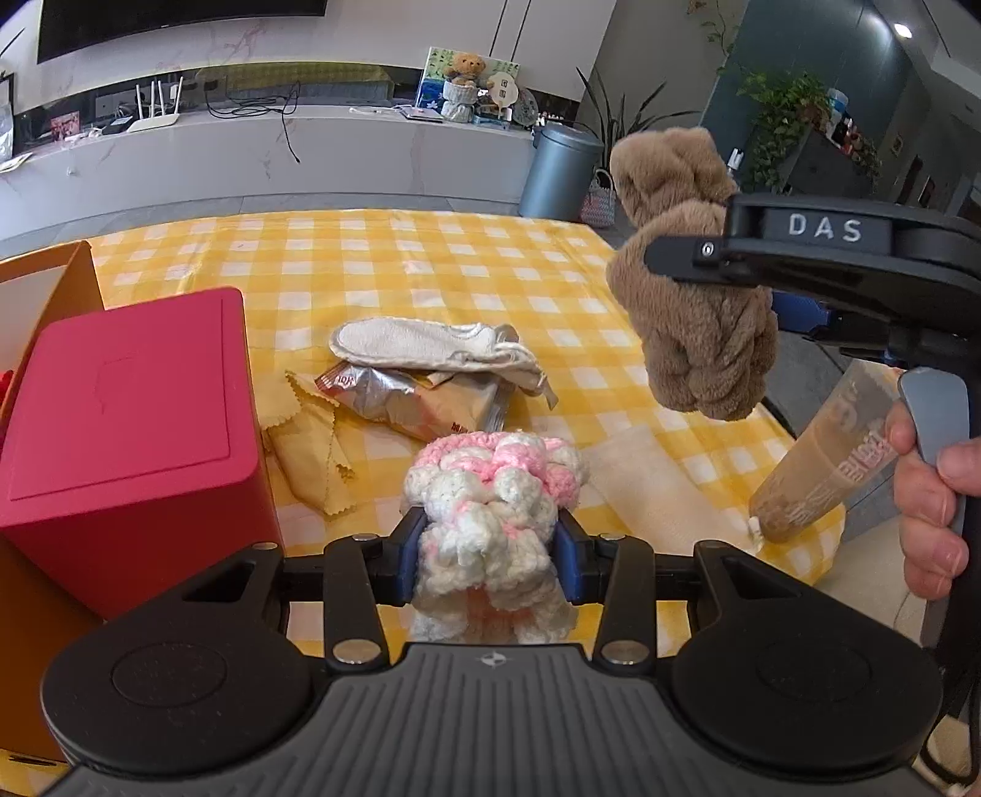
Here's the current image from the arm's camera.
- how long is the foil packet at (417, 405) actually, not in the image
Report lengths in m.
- ~0.114 m.
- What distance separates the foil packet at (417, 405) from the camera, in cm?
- ~27.2 cm.
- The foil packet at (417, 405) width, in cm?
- ~3.8 cm.
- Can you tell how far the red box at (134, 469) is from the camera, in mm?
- ~108 mm.
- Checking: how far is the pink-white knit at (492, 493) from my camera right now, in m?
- ~0.128 m.
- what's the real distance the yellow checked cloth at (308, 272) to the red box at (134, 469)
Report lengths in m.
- ~0.339 m.
